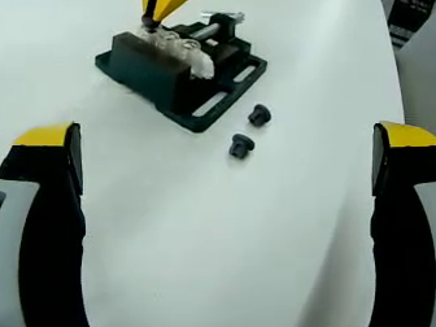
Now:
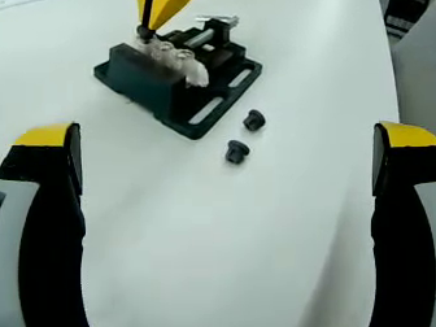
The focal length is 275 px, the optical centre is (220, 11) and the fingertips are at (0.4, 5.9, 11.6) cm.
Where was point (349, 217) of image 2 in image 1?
[349, 216]
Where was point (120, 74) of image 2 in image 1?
[122, 64]
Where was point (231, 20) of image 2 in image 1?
[237, 16]
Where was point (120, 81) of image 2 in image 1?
[121, 70]
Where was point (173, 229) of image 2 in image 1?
[174, 224]
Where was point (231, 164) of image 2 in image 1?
[234, 158]
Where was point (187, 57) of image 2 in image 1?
[192, 48]
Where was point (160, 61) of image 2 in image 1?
[164, 50]
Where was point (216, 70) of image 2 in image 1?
[220, 65]
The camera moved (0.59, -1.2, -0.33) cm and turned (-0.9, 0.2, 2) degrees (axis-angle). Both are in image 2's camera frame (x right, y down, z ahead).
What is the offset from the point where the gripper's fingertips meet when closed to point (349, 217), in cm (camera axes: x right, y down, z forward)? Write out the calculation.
Match in image 1: (349, 216)
Lens distortion: too large to triangulate
Depth by eye ≈ 14.9 cm
Right of the camera ≈ 10.0 cm
Down from the camera ≈ 15.9 cm
From the fingertips = (right, down, depth) − fingertips = (10.0, 15.9, 14.9) − (0.4, 5.9, 11.6) = (9.6, 10.0, 3.3) cm
Between the fingers? no
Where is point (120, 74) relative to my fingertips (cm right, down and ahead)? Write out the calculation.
Match in image 1: (122, 64)
Lens distortion: too large to triangulate
Depth by eye ≈ 24.6 cm
Right of the camera ≈ -9.6 cm
Down from the camera ≈ 6.0 cm
From the fingertips = (right, down, depth) − fingertips = (-9.6, 6.0, 24.6) − (0.4, 5.9, 11.6) = (-10.0, 0.1, 13.0) cm
Between the fingers? no
